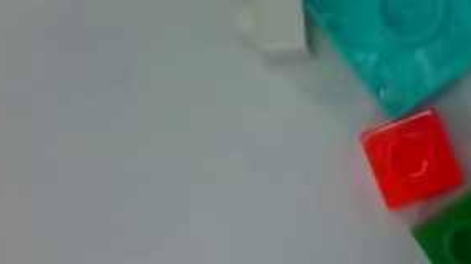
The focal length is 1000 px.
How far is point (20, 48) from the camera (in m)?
0.205
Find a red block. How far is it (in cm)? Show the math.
Position in the image: (407, 150)
Edges: (398, 120), (426, 196)
Size in the image = sqrt((426 - 398)^2 + (196 - 120)^2) = 81 px
Physical size ≈ 1.5 cm
Depth = focal length * physical size / size in the image = 1000 * 1.5 / 81 = 18.5 cm
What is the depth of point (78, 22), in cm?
20.4
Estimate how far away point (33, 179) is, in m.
0.201
